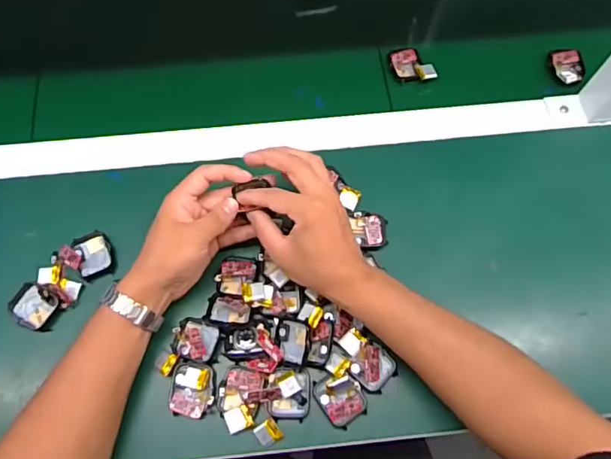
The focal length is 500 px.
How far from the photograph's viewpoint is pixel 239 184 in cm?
45.0

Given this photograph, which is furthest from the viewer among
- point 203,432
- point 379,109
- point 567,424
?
point 379,109

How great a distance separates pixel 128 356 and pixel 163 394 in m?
0.052

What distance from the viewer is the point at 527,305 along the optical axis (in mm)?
486

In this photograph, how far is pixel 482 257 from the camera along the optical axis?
1.661ft

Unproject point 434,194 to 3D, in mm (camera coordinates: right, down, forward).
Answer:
(137, -37, 531)

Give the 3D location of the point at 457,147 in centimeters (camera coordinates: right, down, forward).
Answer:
(16.6, -8.9, 54.7)

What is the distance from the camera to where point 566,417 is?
0.377 metres

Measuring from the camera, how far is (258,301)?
0.468m

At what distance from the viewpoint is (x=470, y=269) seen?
1.652ft

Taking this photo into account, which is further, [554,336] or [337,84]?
[337,84]

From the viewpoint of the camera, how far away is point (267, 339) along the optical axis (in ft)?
1.516

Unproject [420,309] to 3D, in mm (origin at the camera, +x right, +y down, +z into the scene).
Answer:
(97, 68, 424)

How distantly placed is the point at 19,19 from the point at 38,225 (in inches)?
28.26

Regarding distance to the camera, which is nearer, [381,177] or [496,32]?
[381,177]

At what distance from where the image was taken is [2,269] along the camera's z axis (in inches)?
18.95

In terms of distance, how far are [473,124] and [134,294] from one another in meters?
0.398

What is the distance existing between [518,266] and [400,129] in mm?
191

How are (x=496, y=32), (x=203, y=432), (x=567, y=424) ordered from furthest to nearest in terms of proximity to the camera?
(x=496, y=32) > (x=203, y=432) > (x=567, y=424)

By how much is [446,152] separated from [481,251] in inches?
4.56

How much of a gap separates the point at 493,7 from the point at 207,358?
98.0cm

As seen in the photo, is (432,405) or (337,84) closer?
(432,405)

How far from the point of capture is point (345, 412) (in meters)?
0.440
